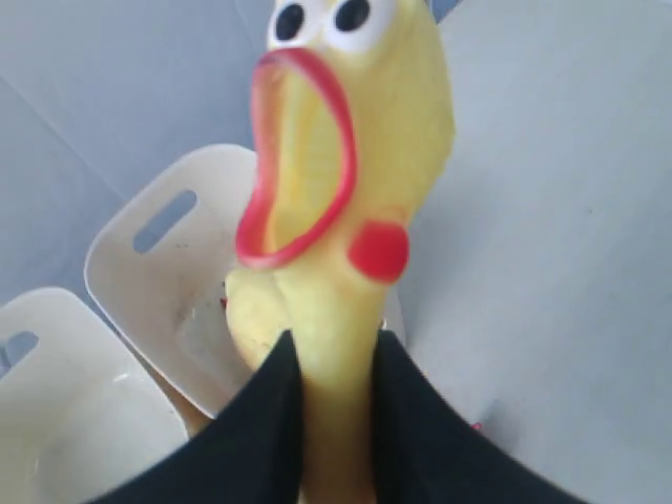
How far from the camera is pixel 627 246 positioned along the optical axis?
0.478 metres

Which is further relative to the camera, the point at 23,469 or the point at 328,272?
the point at 23,469

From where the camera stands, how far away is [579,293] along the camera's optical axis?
1.523 feet

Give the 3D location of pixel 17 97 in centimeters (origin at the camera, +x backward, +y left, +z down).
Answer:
(-50.7, 30.8, -12.7)

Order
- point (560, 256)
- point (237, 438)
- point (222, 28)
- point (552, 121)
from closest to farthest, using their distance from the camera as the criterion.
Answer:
point (237, 438) < point (560, 256) < point (552, 121) < point (222, 28)

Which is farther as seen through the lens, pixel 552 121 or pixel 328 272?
pixel 552 121

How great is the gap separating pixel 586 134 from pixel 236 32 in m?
0.425

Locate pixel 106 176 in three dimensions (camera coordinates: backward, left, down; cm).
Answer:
(-61.6, 27.0, -6.1)

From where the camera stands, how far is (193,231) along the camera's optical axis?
52.0 cm

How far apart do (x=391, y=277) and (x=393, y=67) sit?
0.125 ft

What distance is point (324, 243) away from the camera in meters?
0.093

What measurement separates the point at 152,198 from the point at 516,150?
0.384 metres

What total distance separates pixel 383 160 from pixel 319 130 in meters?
0.013

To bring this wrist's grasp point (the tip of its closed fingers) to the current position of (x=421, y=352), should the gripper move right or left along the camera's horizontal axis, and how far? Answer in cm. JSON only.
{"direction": "right", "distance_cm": 7.7}

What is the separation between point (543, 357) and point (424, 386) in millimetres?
394

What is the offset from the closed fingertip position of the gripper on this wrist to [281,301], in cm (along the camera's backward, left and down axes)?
(-25.7, 4.0, 2.2)

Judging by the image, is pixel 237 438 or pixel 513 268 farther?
pixel 513 268

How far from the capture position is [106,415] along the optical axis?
19.90 inches

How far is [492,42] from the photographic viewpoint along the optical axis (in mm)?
685

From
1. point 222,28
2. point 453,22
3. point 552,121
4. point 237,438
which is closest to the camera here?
point 237,438

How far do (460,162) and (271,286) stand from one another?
0.970ft

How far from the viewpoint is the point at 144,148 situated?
0.633 m

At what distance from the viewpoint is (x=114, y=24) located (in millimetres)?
537

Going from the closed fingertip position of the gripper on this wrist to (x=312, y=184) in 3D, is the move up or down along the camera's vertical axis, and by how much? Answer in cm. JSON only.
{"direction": "up", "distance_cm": 4.0}

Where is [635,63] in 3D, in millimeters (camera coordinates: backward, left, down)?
(-602, -347, -190)

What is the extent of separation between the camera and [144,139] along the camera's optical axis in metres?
0.626

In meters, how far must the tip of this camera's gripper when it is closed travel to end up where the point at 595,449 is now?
0.361
